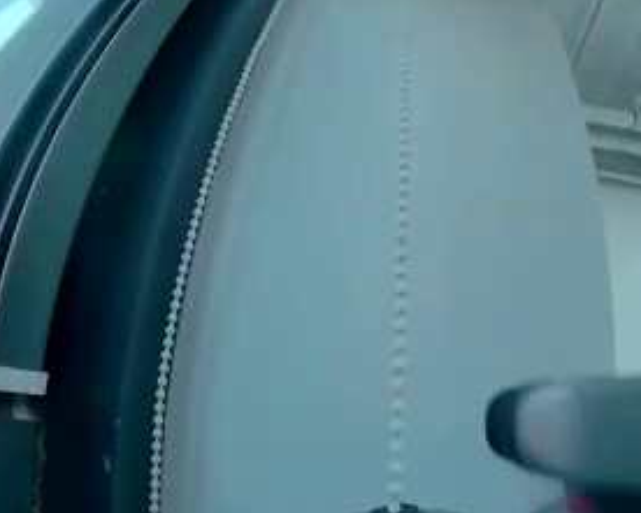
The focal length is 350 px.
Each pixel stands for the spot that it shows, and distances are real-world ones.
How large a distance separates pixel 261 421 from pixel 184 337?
6.4 centimetres

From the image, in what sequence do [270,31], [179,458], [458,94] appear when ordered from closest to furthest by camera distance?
1. [179,458]
2. [458,94]
3. [270,31]

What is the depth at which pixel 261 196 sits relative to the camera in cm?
21.2

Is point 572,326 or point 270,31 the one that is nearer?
point 572,326

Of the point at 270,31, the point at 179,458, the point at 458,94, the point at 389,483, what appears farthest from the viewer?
the point at 270,31

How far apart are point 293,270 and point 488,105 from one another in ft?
0.504

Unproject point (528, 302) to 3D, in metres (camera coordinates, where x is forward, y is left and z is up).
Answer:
(0.145, -0.097, -0.018)

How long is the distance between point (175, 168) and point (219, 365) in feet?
0.365

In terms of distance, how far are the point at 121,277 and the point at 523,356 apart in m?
0.197

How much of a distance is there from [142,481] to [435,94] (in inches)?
10.67

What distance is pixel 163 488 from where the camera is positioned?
0.153 m

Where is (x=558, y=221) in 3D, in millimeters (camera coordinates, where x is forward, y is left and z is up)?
(158, -120, 23)

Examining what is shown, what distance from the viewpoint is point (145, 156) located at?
201 millimetres

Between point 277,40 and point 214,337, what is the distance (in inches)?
9.28

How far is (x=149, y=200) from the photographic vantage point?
0.623ft

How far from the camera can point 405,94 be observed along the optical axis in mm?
219

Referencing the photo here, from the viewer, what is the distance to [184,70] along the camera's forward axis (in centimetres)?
22.6

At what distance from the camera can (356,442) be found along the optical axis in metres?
0.142

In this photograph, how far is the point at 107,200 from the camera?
7.58 inches

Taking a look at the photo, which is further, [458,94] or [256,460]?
[458,94]

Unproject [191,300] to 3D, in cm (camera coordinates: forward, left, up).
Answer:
(19.4, 7.2, -2.2)

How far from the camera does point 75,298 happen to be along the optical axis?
0.553 ft
